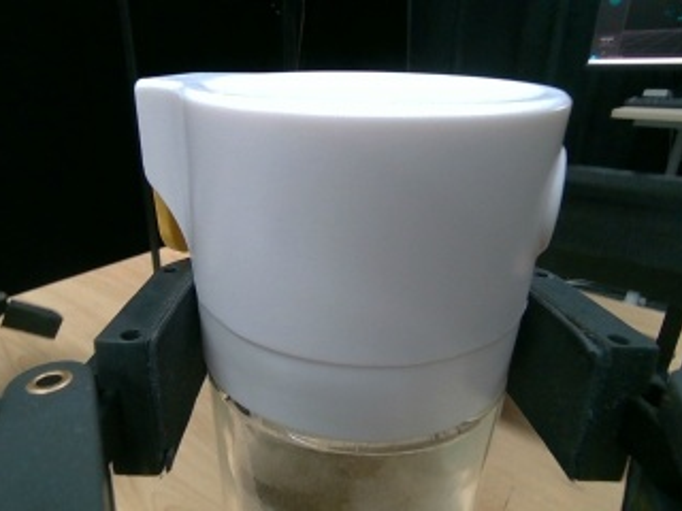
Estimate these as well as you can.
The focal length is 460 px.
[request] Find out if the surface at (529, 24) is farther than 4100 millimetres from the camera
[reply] No.
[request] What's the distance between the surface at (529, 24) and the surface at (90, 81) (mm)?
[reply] 1755
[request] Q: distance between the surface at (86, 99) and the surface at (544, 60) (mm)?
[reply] 1789
